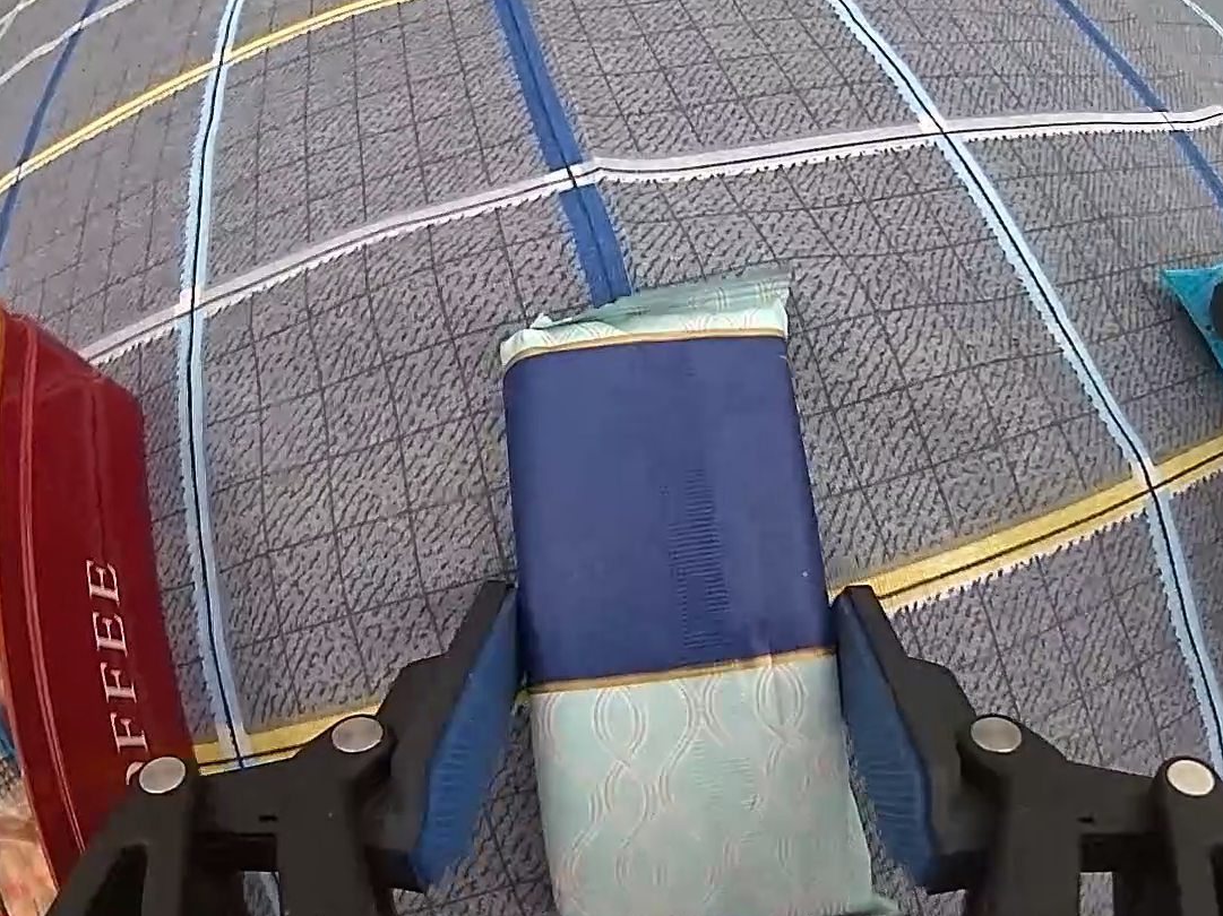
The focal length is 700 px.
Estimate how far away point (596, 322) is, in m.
0.125
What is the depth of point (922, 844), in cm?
6.5
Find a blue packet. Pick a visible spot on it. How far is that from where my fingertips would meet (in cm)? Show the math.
Where the fingertips would meet: pixel (681, 604), depth ~ 13.1 cm
Blue packet: pixel (671, 512), depth ~ 11.3 cm
Ahead = object depth - fingertip depth = 11.3 - 13.1 = -1.8 cm
Right of the fingertips ~ -0.2 cm
Down from the fingertips ~ -2.0 cm
Total distance = sqrt(ahead**2 + right**2 + down**2) = sqrt((-1.8)**2 + (-0.2)**2 + (-2.0)**2) = 2.7 cm
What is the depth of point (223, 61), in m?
0.182
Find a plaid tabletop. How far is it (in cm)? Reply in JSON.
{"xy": [800, 37], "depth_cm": 18.4}
